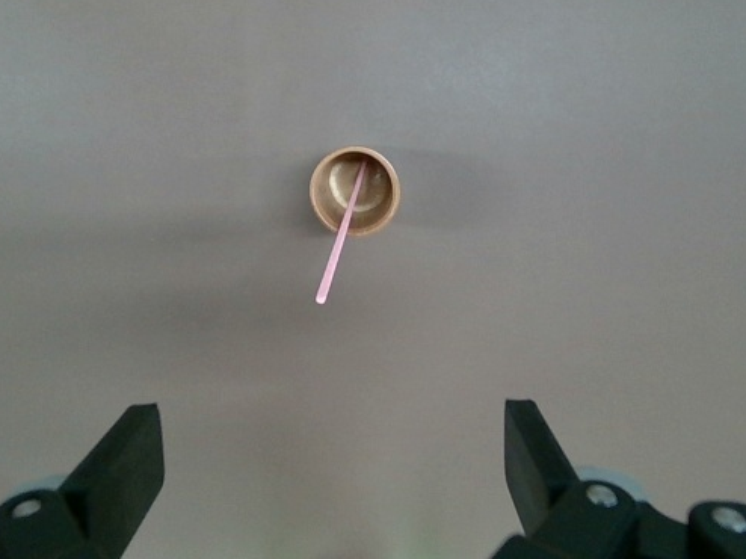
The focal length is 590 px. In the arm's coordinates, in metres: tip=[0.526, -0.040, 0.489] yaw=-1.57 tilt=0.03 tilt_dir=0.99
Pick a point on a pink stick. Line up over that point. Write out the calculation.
Pink stick: pixel (343, 227)
Spot straight below the gripper: (369, 217)
Error right in the image ≈ -0.025 m
Error up in the image ≈ -0.006 m
Image right, in the arm's axes = (cos(yaw), sin(yaw)) = (cos(-1.57), sin(-1.57)) = (0.001, -1.000)
Image up, in the arm's axes = (-sin(yaw), cos(yaw)) = (1.000, 0.001)
Move = error right × image right + error up × image up = -0.025 × (0.001, -1.000) + (-0.006) × (1.000, 0.001) = (-0.006, 0.025) m
Goal = tip + move = (0.526, -0.040) + (-0.006, 0.025) = (0.520, -0.015) m
Distance to move = √((-0.006)² + 0.025²) = 0.026 m
Already lined up (within 0.02 m)? 0.026 ≥ 0.02, so no
